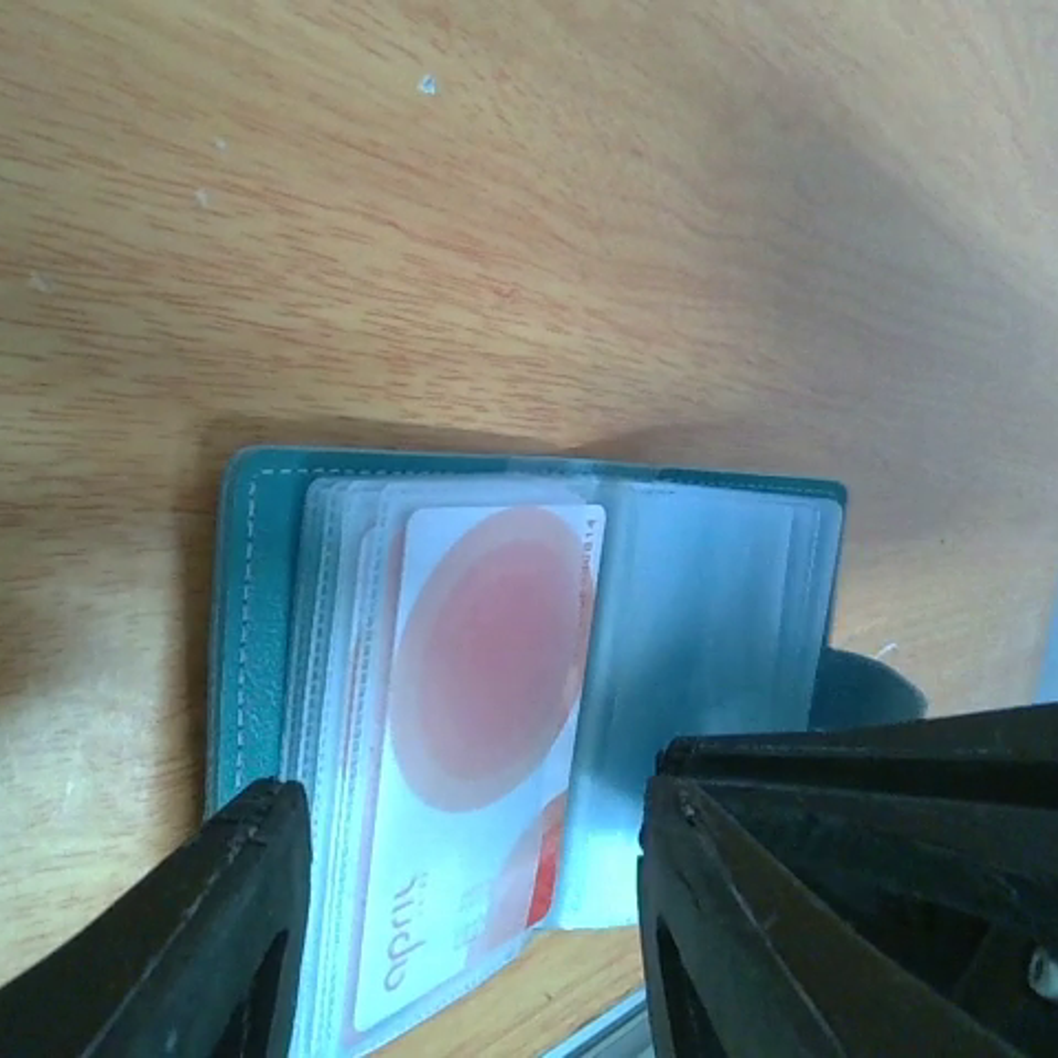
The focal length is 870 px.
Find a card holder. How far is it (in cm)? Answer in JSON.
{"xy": [463, 644], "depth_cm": 13.7}
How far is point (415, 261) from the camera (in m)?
0.137
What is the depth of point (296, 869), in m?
0.099
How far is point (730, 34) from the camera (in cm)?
18.8
